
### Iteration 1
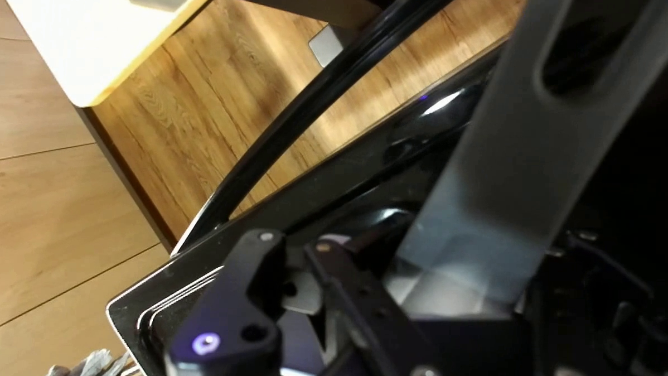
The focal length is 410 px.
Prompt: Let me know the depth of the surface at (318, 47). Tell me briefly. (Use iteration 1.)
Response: The camera is 107.3cm from the surface at (318, 47).


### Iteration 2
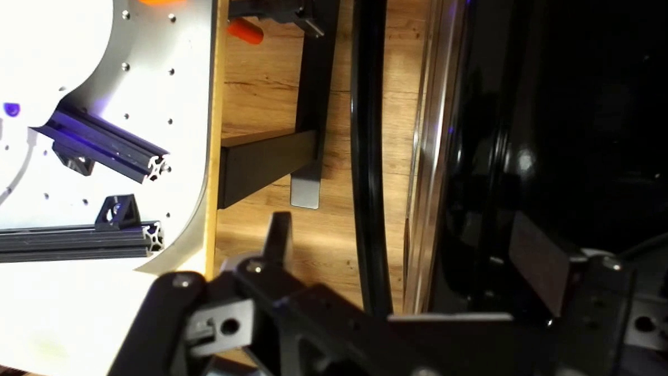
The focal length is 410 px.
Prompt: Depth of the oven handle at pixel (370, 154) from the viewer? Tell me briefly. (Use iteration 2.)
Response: Close to 29.1cm.

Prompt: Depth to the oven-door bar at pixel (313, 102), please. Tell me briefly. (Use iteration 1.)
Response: Around 30.7cm.

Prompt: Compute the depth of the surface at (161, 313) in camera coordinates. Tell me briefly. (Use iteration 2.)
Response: I'd estimate 9.4cm.

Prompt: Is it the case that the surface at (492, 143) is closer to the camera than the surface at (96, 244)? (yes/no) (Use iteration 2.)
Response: yes

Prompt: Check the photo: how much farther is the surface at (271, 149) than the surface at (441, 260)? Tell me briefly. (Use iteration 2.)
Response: It's 44.6cm farther away.

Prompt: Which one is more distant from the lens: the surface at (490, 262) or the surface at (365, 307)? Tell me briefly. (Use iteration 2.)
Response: That would be the surface at (365, 307).

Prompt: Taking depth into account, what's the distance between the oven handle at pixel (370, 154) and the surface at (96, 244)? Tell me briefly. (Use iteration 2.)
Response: Estimated: 24.4cm.

